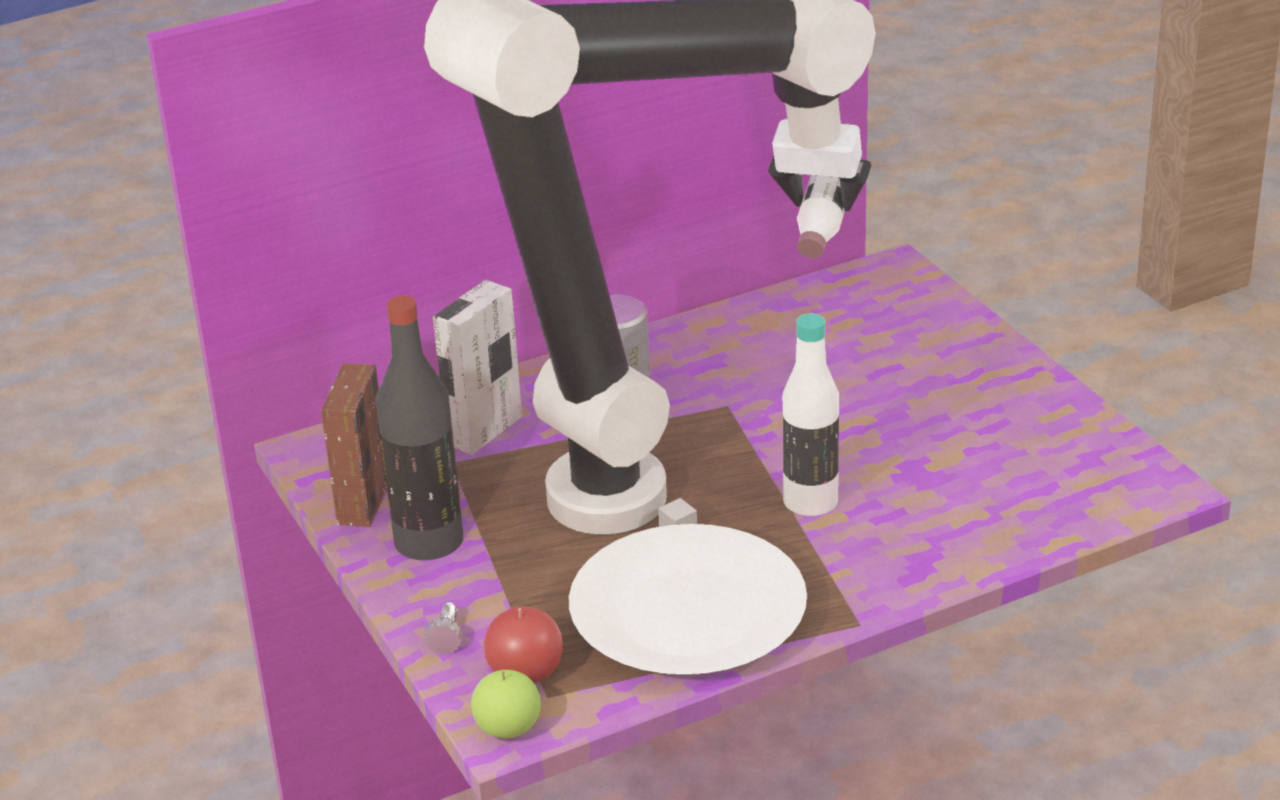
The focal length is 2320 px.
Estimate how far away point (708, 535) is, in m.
2.467
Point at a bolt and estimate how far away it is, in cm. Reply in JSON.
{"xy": [443, 631], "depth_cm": 233.8}
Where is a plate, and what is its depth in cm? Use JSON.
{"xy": [687, 599], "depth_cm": 240.4}
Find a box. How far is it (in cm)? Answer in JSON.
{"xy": [479, 364], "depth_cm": 260.1}
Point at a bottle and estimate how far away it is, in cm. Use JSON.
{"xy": [810, 425], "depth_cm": 245.5}
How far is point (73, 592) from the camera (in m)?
3.702
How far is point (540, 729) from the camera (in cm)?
225.5
